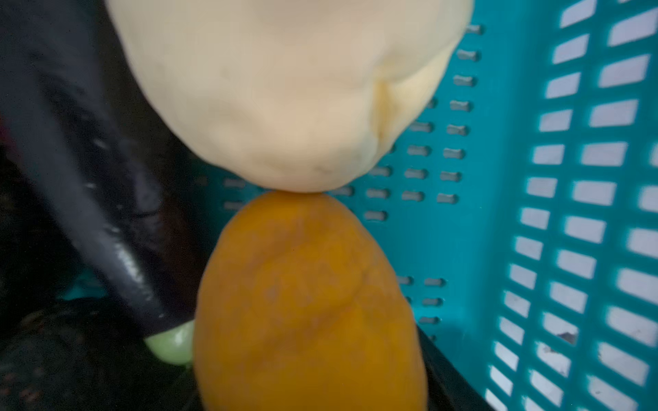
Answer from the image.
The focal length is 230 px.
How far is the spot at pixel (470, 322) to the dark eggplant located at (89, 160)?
Approximately 0.148 meters
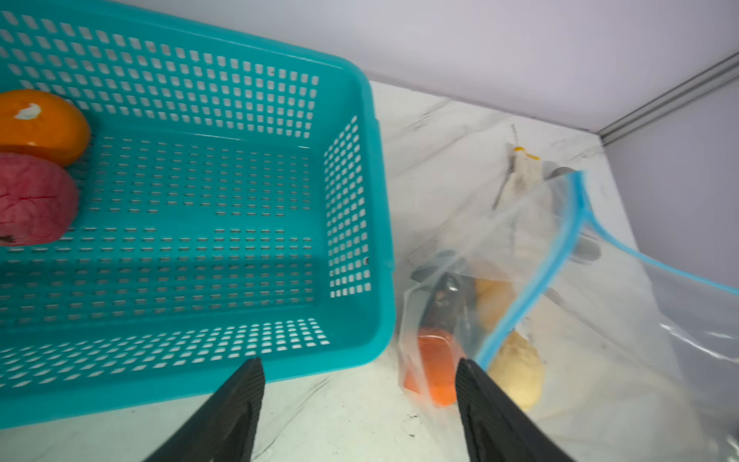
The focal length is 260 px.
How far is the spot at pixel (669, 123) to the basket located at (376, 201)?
Approximately 0.724 meters
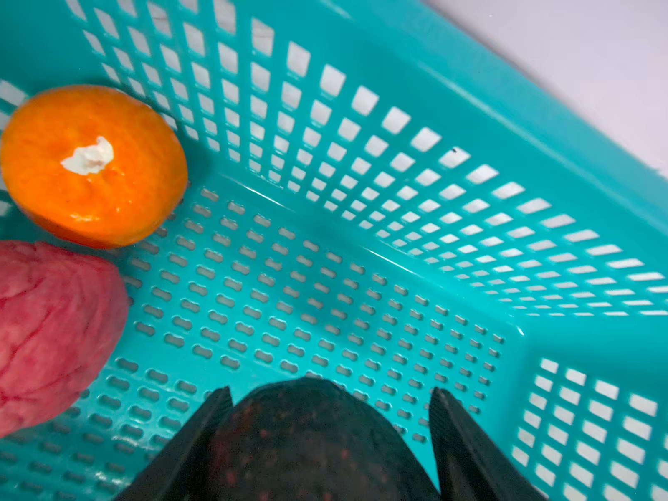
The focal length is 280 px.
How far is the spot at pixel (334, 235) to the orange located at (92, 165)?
Approximately 0.111 meters
